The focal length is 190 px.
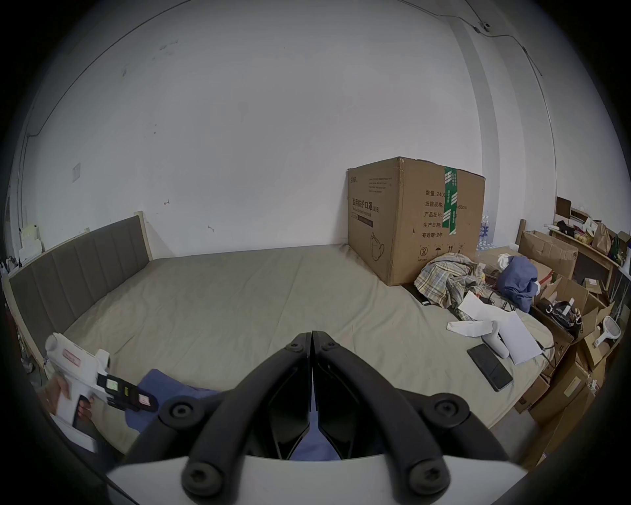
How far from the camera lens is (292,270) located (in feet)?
2.83

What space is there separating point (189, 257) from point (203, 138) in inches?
30.95

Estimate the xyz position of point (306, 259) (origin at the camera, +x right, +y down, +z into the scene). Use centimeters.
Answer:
(-4.7, 3.3, 99.9)

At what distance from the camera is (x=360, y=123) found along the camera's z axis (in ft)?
3.24

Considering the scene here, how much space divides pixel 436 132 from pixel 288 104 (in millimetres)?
1099

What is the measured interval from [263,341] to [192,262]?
841 mm

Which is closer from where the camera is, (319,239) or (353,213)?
(353,213)

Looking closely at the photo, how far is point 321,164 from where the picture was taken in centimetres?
106.9

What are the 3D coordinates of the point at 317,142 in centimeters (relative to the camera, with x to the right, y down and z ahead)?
(1.0, -67.7, 101.5)

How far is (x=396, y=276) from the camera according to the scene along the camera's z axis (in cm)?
69.5

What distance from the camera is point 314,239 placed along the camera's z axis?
48.29 inches

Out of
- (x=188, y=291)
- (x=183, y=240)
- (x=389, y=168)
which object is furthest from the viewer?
(x=183, y=240)

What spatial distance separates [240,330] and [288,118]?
1.14m

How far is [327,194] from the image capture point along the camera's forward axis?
1.14 meters

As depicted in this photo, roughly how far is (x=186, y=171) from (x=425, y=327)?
4.820 ft

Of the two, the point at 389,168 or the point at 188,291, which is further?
the point at 188,291

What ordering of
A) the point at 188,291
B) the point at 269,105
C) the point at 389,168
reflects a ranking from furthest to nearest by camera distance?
the point at 269,105 → the point at 188,291 → the point at 389,168

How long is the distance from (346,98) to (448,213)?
93.6 centimetres

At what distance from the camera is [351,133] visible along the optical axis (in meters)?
1.01

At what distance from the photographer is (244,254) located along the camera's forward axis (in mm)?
1098

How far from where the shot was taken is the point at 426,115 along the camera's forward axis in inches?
38.46

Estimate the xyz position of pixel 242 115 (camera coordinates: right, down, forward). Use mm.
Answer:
(-452, -846, 890)
